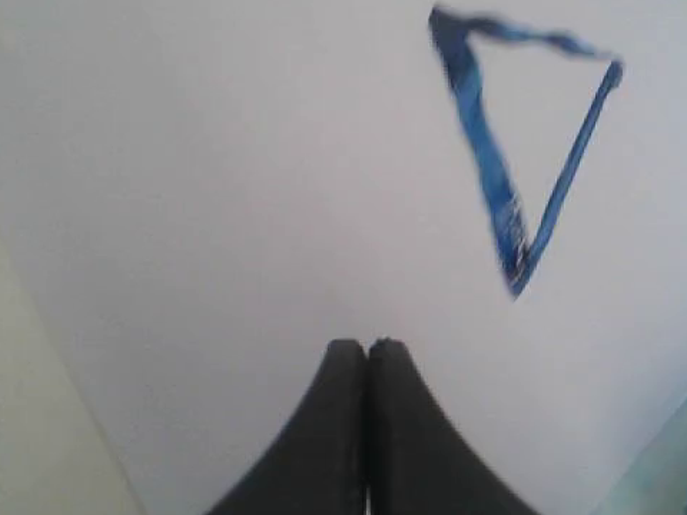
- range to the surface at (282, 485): 7.7 centimetres
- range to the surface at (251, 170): 19.1 centimetres
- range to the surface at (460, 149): 22.8 centimetres
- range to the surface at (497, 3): 26.0 centimetres
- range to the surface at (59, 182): 16.7 centimetres
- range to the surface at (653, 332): 24.2 centimetres
